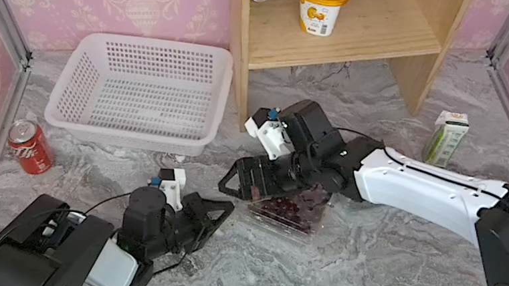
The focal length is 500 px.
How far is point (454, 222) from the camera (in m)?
0.537
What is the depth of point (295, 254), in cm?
91.0
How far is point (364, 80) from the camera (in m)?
1.180
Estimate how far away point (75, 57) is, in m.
1.092
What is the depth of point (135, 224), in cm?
73.1
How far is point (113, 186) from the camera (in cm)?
100.1
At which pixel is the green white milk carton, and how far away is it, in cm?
(451, 127), 92.6 cm
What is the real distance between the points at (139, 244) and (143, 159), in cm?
31.5
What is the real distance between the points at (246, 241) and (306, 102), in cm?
33.0
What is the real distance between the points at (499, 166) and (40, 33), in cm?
109.1
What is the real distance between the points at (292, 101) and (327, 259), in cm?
37.7
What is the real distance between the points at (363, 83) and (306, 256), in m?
0.456
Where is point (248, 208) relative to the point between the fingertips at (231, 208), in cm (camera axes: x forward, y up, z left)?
3.7, -0.9, -3.2
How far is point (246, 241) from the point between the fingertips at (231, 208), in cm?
7.4
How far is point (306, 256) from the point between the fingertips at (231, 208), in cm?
16.2
